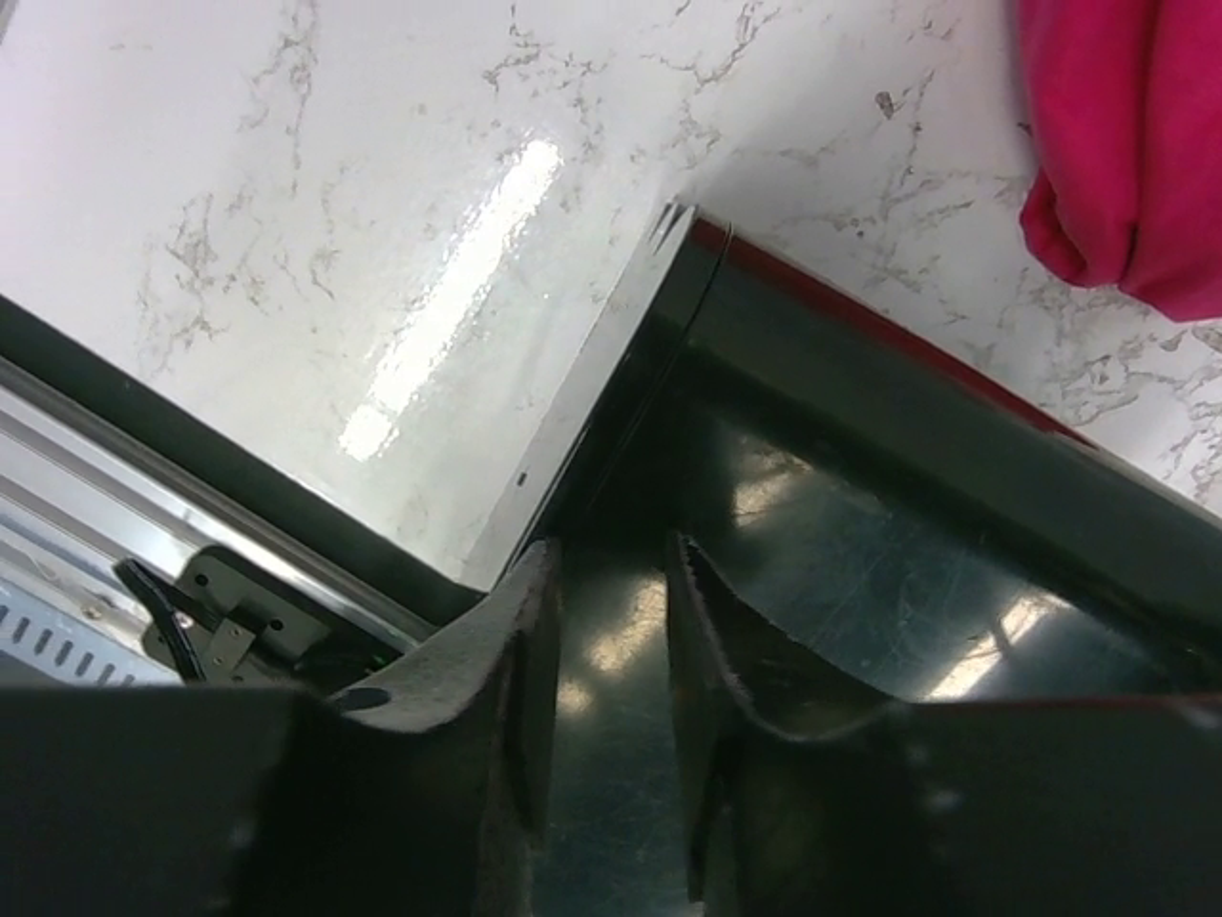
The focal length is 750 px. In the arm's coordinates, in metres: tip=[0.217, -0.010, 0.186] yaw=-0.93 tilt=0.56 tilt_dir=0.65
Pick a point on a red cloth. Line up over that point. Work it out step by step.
Red cloth: at (1121, 211)
Where the gripper would land: (614, 547)
Gap right in the picture ≈ 0.177 m
Gap up in the picture ≈ 0.066 m
Picture right, in the arm's axes = (cos(yaw), sin(yaw)) = (cos(-0.93), sin(-0.93)) = (0.598, -0.802)
Picture up, in the arm's axes = (-sin(yaw), cos(yaw)) = (0.802, 0.598)
Move = gap right × picture right + gap up × picture up = 0.177 × (0.598, -0.802) + 0.066 × (0.802, 0.598) = (0.159, -0.102) m
Goal = tip + move = (0.217, -0.010) + (0.159, -0.102) = (0.376, -0.112) m
Length of the move = √(0.159² + (-0.102)²) = 0.189 m
Lined up before moving (within 0.02 m)? 0.189 ≥ 0.02, so no
